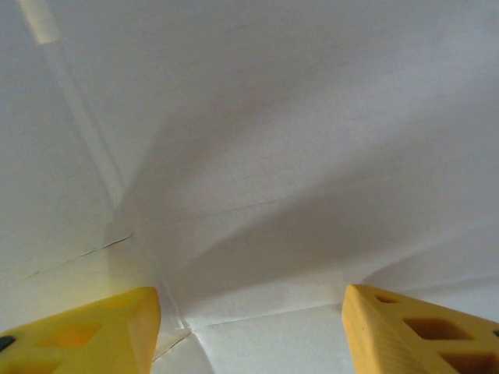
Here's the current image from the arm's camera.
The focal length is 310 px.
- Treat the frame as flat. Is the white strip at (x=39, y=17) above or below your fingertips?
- above
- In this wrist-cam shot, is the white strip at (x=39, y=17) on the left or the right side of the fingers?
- left
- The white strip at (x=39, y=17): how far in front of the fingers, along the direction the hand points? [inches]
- 0.4 in
